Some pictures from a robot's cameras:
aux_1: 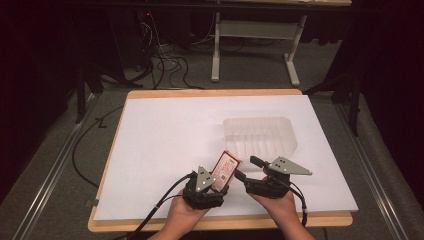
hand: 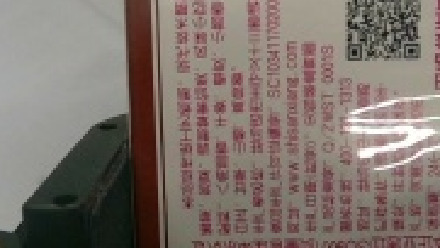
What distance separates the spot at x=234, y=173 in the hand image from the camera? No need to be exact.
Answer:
8 cm
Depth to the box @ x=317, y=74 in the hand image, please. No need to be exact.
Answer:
8 cm
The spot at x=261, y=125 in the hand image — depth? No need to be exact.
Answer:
8 cm
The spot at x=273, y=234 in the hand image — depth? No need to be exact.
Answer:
8 cm
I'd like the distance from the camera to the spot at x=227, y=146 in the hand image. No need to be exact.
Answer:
8 cm
